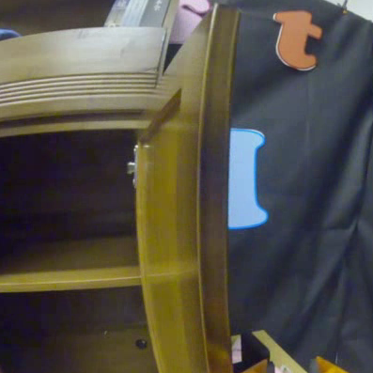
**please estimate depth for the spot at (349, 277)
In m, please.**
0.90 metres or so.

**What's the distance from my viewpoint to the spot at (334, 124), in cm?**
Depth: 85 centimetres.

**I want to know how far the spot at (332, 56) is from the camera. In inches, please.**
It's roughly 34 inches from the lens.

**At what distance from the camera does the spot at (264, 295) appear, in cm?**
87 centimetres from the camera.

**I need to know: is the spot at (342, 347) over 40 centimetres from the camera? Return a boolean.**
true

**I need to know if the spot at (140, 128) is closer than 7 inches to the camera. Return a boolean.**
false

